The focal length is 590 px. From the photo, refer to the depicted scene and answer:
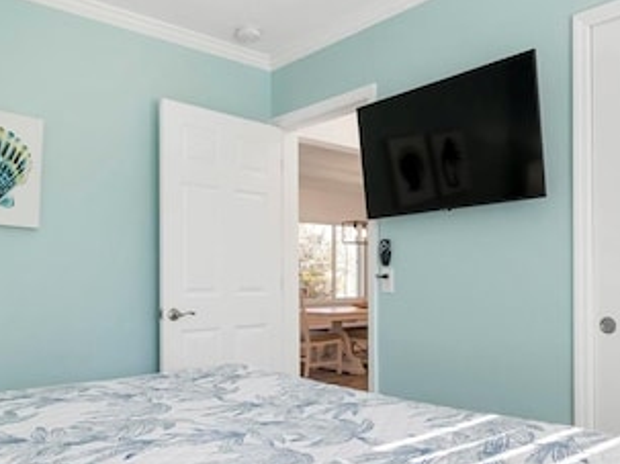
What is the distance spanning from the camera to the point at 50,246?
300 centimetres

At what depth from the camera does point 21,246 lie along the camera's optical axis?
2.92 meters

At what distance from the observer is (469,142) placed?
8.37 ft

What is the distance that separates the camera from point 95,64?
126 inches

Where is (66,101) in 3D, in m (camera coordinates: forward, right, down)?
(3.10, -1.22, -0.65)

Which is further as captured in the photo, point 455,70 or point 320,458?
point 455,70

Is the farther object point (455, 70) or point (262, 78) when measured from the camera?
point (262, 78)

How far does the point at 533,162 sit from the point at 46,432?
1.91 metres

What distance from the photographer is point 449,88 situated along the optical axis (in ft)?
8.58

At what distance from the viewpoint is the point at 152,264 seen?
3350mm

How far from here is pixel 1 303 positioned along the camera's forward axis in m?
2.83

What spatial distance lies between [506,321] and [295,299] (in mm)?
1556

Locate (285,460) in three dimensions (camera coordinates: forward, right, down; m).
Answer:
(1.20, -0.05, 0.48)

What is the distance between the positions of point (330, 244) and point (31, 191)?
6087 mm

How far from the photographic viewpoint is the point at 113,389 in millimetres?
2018

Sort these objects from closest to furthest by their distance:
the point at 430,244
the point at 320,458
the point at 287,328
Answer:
the point at 320,458 → the point at 430,244 → the point at 287,328

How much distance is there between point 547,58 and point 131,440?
209 centimetres

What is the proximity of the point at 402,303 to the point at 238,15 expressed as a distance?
1.78 m

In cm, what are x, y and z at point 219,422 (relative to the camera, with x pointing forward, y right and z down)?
(153, -23, 50)

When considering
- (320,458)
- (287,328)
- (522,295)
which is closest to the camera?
(320,458)

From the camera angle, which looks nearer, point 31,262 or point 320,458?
point 320,458

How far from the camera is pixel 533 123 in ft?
7.56

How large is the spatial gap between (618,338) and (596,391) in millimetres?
226
